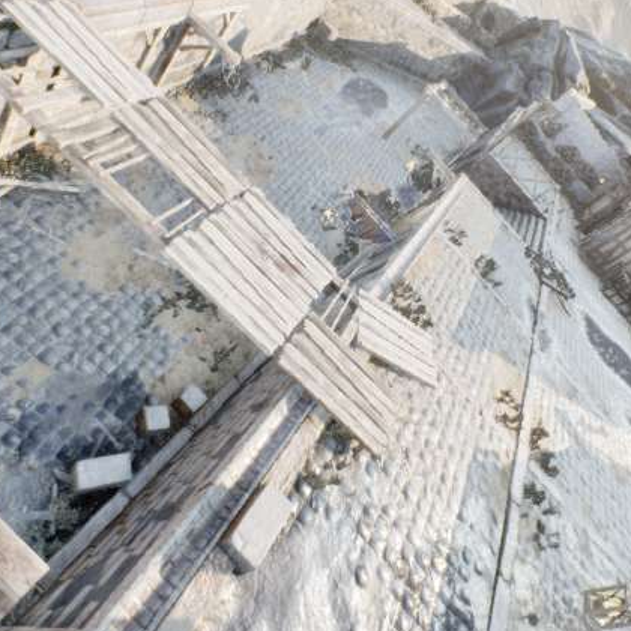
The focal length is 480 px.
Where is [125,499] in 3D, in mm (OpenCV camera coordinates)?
(-2825, 2700, 7910)

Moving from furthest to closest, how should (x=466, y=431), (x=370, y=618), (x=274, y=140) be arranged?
(x=274, y=140), (x=466, y=431), (x=370, y=618)

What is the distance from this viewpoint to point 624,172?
74.8 ft

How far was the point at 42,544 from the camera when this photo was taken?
23.6 feet

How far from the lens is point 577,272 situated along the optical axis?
1828 centimetres

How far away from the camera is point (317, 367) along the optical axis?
7084 mm

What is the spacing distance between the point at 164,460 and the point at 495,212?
12.8 meters

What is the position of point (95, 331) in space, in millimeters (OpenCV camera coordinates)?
(-3974, 214, 9200)

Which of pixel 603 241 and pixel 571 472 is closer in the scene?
pixel 571 472

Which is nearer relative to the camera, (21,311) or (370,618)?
(370,618)

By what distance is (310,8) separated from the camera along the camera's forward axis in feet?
62.3

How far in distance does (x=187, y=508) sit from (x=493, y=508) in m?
5.32

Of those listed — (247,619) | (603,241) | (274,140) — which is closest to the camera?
(247,619)

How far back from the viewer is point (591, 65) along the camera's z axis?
32.6 meters

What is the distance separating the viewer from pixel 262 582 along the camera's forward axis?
553cm

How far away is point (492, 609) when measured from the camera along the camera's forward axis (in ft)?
23.7

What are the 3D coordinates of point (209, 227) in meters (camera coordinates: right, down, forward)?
(-1.54, -1.33, 7.10)

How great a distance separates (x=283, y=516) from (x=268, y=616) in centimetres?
93

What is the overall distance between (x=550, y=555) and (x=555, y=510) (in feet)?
3.27

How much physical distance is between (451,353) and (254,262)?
15.8ft

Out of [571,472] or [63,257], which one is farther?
[571,472]

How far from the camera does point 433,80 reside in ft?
97.5

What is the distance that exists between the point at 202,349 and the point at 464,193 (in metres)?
9.87
